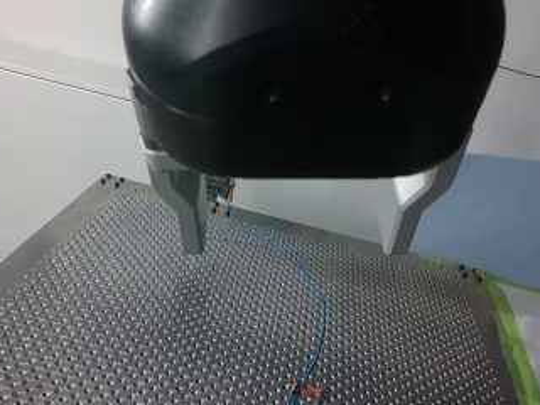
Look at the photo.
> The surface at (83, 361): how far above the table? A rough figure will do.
0 centimeters
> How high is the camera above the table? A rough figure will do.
51 centimeters
